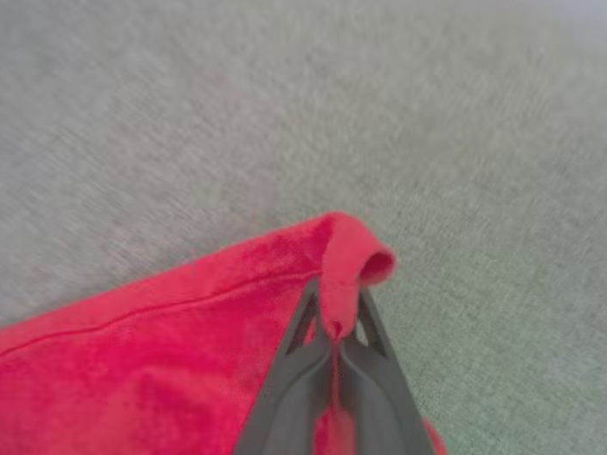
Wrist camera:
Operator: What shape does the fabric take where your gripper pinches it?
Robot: It is bunched up into a narrow fold that curls over at the top.
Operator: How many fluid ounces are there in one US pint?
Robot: There are 16 US fluid ounces in one US pint.
Operator: Which is closer: the spot at [144, 336], the spot at [233, 73]?
Robot: The spot at [144, 336] is nearer.
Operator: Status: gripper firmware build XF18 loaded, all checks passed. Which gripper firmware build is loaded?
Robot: Build XF18
Operator: the depth at the spot at [15, 252]? Give it in meters.
Robot: The depth is 0.167 metres.
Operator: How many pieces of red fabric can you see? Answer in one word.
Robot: One
Operator: Between the spot located at [61, 406] and the spot at [156, 39], which is nearer the lens?
Robot: That's the spot located at [61, 406].
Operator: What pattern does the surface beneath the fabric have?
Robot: The surface has a fine speckled pattern.
